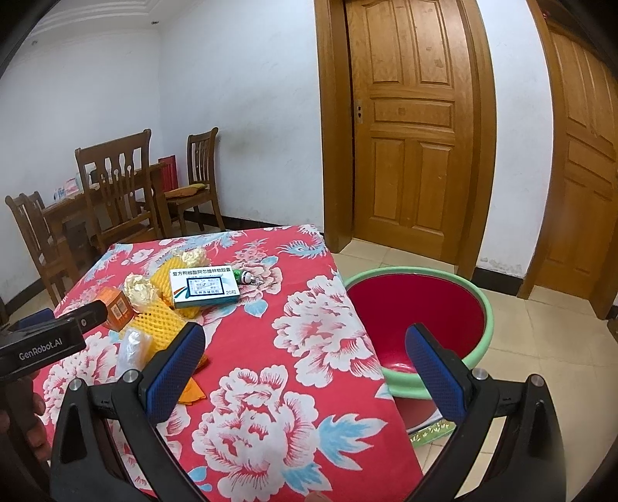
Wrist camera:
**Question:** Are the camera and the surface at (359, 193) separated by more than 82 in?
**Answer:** No

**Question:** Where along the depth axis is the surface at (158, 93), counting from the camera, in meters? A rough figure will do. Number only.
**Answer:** 1.84

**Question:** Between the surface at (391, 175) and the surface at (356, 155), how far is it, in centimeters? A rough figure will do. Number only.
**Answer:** 28

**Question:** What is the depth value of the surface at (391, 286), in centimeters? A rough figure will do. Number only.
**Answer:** 42

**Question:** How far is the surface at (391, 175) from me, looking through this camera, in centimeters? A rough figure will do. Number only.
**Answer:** 143

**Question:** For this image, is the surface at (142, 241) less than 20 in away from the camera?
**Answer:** No

